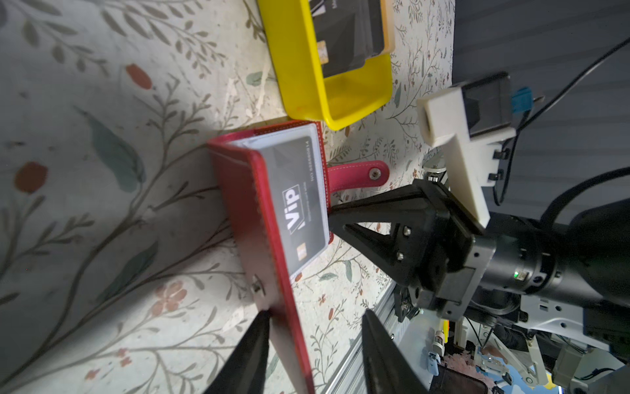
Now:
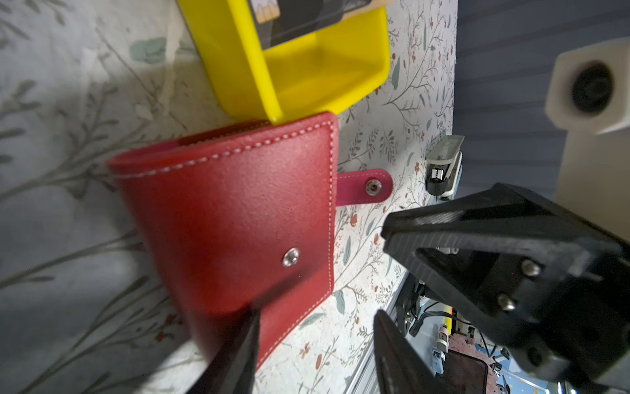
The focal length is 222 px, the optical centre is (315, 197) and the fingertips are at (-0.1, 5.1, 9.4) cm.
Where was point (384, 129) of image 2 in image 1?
[387, 138]
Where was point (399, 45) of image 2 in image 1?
[401, 73]
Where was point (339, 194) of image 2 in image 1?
[349, 178]
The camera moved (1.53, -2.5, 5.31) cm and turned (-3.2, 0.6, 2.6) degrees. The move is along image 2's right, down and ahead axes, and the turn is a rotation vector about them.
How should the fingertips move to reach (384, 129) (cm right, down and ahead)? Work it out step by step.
Same point in image 1: (387, 138)
Lens distortion: small
Corrected for the turn = (387, 138) rotated by (3.2, -0.6, -2.6) degrees = (383, 122)
Shift in y = 122 − 129 = -7 px, too small to triangulate
Depth by eye ≈ 22.3 cm
Right of the camera ≈ 7.0 cm
Down from the camera ≈ -6.4 cm
From the fingertips = (right, down, depth) − fingertips = (7.0, -6.4, 22.3) − (-0.1, 5.1, 9.4) = (7.1, -11.5, 12.9) cm
Would the fingertips close on that exact spot? no
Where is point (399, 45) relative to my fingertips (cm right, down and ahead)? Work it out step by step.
Same point in image 1: (401, 73)
Lens distortion: small
Corrected for the turn = (401, 73) rotated by (3.2, -0.6, -2.6) degrees = (395, 53)
Shift in y = 53 − 45 = 8 px, too small to triangulate
Depth by eye ≈ 23.1 cm
Right of the camera ≈ 8.9 cm
Down from the camera ≈ -14.9 cm
From the fingertips = (right, down, depth) − fingertips = (8.9, -14.9, 23.1) − (-0.1, 5.1, 9.4) = (9.0, -20.0, 13.7) cm
Would the fingertips close on that exact spot? no
